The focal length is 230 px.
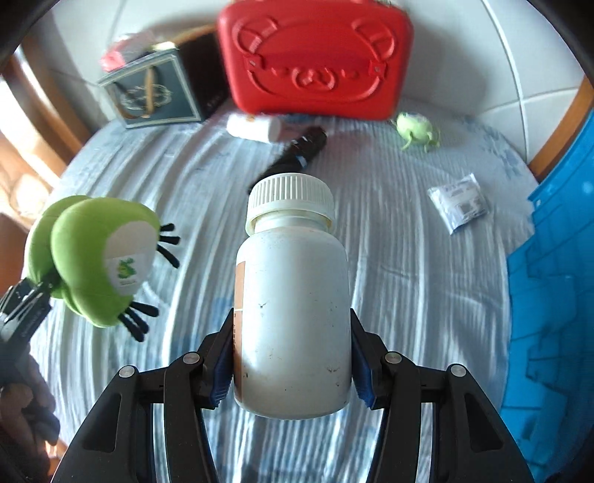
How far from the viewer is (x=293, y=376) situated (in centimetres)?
7.4

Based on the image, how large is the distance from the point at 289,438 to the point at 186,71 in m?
0.557

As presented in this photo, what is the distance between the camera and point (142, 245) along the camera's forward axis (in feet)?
0.569

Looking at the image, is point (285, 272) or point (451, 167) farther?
point (451, 167)

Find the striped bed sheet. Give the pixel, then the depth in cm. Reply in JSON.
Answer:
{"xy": [408, 279], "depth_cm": 25.4}

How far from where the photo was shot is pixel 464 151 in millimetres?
336

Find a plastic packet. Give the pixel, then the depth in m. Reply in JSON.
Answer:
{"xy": [459, 203], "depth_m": 0.270}

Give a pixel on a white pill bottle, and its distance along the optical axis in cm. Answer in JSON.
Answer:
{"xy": [293, 316], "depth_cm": 8.0}

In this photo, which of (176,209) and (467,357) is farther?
(176,209)

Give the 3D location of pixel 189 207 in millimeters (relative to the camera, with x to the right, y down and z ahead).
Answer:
(-152, -69, 309)

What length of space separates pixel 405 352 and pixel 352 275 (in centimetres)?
11.3

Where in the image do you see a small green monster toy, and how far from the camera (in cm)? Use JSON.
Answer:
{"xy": [416, 130], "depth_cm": 29.9}

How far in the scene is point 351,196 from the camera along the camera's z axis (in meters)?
0.300

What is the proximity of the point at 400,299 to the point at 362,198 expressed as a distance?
0.473 feet

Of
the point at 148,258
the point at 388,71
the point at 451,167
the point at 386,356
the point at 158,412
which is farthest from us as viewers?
the point at 451,167

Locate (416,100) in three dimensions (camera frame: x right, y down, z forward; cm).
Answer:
(30.2, -37.5, 40.4)

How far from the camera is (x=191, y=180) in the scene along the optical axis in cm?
32.9

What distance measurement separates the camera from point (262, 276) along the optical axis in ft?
0.277

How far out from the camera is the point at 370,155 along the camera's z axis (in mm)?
328

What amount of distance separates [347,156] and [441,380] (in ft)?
1.093

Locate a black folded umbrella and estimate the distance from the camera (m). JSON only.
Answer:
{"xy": [301, 151], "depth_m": 0.297}

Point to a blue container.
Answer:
(553, 282)

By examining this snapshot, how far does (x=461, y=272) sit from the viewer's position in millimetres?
251
